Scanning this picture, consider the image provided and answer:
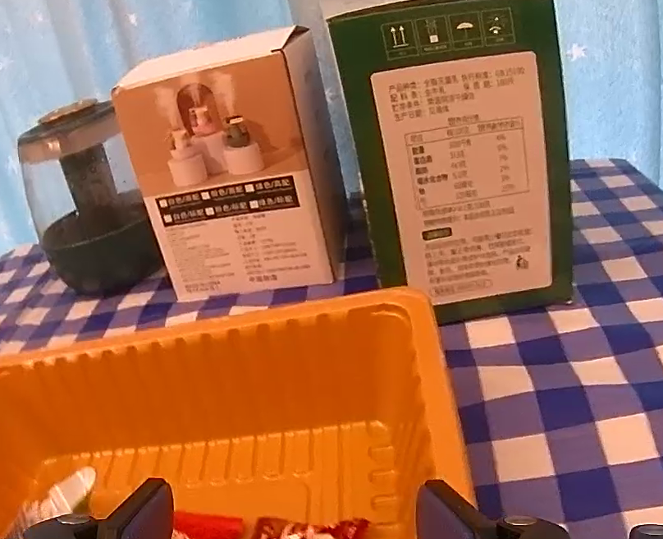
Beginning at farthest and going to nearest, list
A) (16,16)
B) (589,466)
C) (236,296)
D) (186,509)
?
(16,16) > (236,296) > (186,509) > (589,466)

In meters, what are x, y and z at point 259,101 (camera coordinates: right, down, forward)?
(-0.048, -0.117, 0.414)

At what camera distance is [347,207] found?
0.524 meters

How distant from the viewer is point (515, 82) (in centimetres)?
32.3

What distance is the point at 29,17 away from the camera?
0.749m

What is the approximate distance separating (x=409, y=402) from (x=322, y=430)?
0.071 meters

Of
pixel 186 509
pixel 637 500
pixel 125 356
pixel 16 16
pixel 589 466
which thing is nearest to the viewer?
pixel 637 500

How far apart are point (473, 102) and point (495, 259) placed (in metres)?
0.100

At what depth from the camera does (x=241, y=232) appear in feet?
1.520

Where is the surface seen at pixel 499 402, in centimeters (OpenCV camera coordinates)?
(9.2, 7.1, 32.2)

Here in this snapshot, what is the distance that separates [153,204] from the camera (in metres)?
0.462

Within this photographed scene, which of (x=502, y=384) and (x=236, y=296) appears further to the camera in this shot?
(x=236, y=296)

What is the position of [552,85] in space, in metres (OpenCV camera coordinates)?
(0.126, -0.107, 0.324)

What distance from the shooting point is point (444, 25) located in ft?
1.014

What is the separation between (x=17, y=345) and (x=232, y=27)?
1.567ft

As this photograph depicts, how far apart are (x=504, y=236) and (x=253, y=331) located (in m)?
0.165

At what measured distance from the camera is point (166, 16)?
701mm

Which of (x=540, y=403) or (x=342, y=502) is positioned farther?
(x=540, y=403)

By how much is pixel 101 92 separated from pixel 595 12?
61.3 cm

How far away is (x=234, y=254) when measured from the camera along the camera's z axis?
1.555 feet

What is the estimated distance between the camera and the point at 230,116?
1.381 ft

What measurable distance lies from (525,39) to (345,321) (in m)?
0.184

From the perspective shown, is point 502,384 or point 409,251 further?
point 409,251
